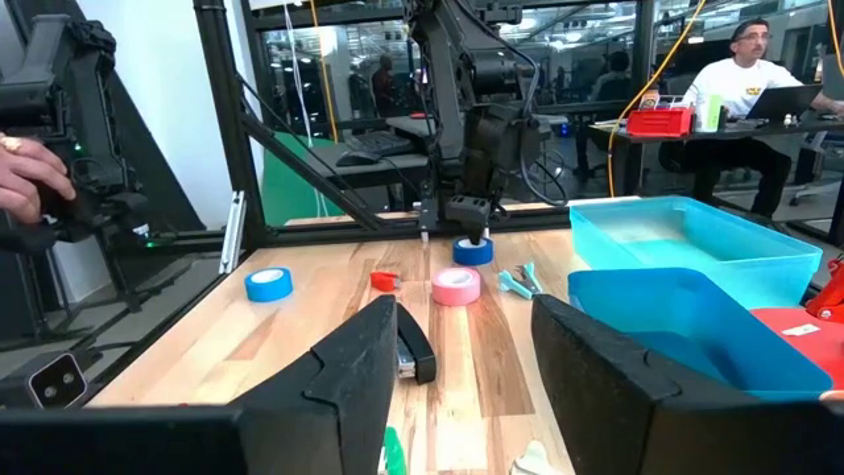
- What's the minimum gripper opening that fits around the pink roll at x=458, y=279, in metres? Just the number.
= 0.059
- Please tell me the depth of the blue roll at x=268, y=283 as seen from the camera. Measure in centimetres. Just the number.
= 56.1
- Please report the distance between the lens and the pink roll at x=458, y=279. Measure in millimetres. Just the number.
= 544
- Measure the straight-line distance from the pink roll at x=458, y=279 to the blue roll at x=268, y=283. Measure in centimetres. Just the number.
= 25.0
